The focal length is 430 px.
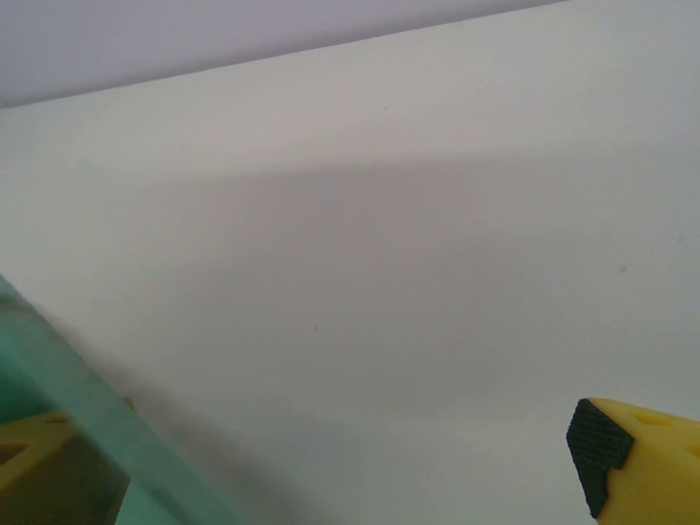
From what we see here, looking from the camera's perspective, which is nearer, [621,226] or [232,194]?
[621,226]

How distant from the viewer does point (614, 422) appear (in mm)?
79

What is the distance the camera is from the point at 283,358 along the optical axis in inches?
11.14

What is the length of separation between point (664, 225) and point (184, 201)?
0.37 meters

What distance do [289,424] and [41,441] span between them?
0.654 feet

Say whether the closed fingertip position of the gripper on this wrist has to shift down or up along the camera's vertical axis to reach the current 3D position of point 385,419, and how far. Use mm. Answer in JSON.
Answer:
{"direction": "down", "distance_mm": 54}

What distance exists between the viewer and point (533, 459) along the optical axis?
0.696 feet

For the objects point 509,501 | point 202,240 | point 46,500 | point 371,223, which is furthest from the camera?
point 202,240

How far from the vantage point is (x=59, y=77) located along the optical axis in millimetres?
549

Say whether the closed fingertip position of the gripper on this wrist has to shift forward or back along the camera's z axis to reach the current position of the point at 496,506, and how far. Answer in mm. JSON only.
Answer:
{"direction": "forward", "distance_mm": 113}

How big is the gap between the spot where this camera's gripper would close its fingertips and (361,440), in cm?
16.2

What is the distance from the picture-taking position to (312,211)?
1.116 ft

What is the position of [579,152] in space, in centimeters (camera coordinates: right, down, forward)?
(15.7, -7.6, 29.3)

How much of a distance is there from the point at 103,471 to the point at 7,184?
1.909ft

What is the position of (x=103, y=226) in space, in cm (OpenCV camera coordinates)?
(-24.2, -3.4, 41.3)

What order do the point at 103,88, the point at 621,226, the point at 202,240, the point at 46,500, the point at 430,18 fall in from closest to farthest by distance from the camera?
the point at 46,500
the point at 621,226
the point at 202,240
the point at 430,18
the point at 103,88

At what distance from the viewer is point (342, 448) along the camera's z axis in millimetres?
243

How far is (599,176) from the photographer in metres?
0.28

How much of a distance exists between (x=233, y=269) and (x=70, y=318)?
0.16 meters

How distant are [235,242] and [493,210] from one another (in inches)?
7.92

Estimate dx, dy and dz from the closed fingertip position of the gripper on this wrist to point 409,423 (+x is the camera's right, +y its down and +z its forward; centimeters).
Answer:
(3.1, 5.5, 14.5)

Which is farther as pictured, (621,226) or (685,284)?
(621,226)

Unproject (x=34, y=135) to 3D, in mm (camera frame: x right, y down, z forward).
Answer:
(-419, -167, 556)

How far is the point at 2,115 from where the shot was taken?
61.8cm

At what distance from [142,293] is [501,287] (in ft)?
0.92

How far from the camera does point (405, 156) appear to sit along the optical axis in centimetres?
33.9
